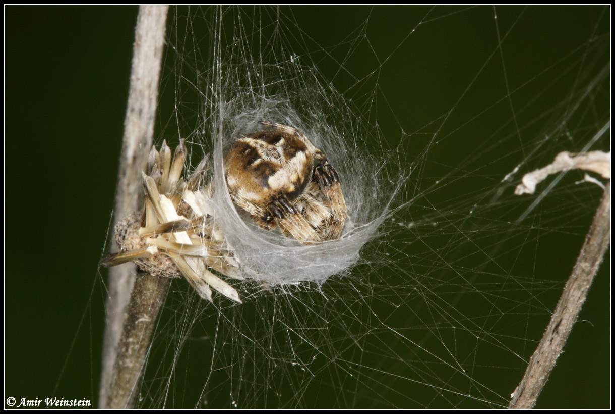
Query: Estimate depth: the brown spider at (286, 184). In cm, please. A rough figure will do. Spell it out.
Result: three centimetres
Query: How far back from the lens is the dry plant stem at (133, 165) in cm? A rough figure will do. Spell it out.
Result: three centimetres
